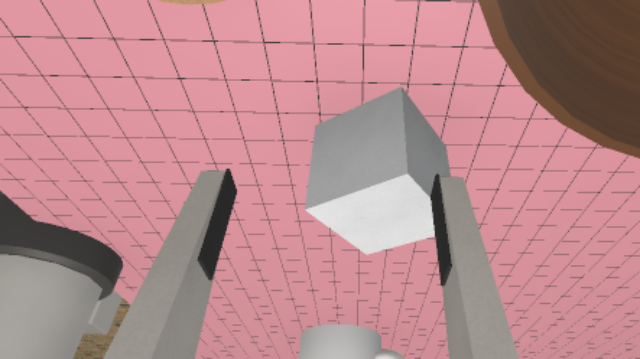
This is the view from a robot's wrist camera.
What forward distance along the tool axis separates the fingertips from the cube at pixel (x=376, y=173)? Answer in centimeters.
0.7 cm.
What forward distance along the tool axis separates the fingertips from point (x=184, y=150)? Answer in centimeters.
4.7 cm.
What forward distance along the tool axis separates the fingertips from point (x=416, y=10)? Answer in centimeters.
4.4 cm.
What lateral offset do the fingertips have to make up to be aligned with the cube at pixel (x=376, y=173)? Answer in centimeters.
Right 1.4 cm.
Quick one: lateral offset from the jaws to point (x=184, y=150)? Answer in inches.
Left 3.0 in.
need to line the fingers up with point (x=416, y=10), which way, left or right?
Right.
